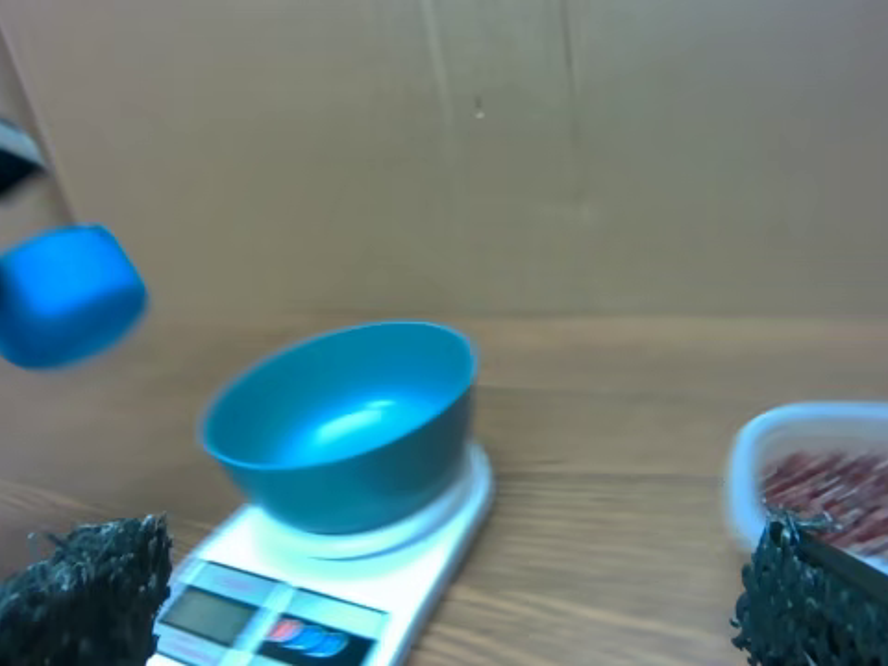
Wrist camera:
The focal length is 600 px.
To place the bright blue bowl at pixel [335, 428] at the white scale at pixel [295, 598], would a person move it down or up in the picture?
Down.
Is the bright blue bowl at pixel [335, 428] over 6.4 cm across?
Yes.
